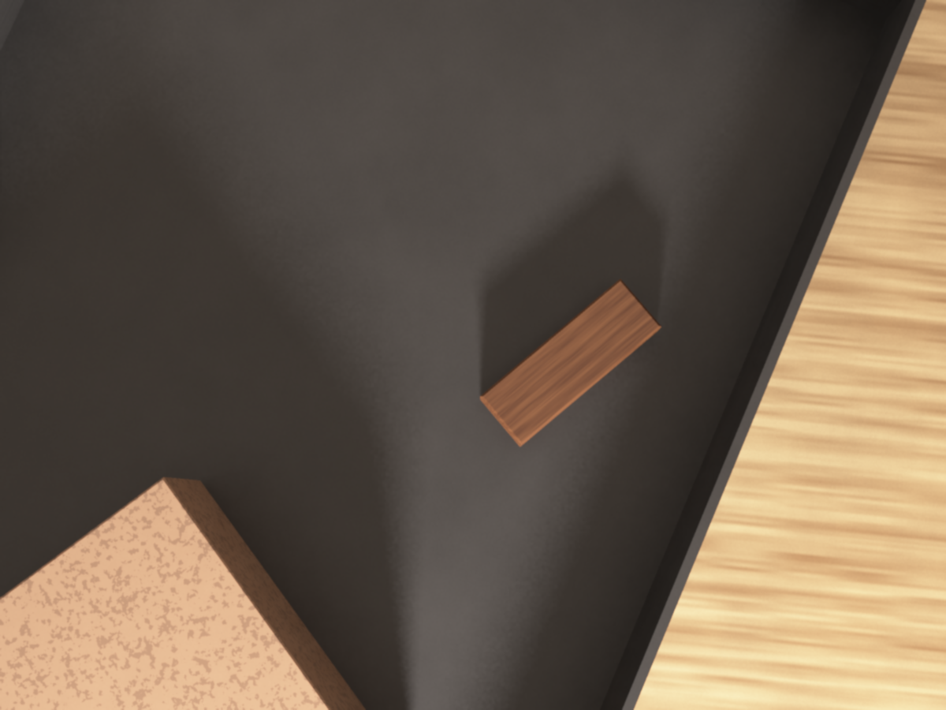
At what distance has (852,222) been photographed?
721 mm

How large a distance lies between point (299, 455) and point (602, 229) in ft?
0.593

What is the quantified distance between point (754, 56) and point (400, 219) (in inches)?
7.46

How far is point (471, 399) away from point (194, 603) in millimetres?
167

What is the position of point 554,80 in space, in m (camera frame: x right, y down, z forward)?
(0.040, -0.133, 0.726)

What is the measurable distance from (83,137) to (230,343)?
124 millimetres

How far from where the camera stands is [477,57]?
0.728m

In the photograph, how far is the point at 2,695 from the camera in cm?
61.9

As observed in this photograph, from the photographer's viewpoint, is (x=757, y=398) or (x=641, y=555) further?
(x=641, y=555)

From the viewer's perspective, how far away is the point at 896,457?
70.9 centimetres

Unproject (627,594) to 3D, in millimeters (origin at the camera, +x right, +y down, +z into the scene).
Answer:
(72, 112, 701)

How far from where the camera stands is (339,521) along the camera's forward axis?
2.315 ft

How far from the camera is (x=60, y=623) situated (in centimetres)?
62.2

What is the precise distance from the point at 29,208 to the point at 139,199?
0.176ft

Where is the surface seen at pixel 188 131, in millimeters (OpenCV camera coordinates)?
(-138, -108, 726)

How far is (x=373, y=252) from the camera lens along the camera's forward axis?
0.719 metres

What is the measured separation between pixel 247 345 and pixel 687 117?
239 millimetres

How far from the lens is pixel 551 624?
700 mm

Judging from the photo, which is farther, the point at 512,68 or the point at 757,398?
the point at 512,68

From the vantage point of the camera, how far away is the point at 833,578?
704mm
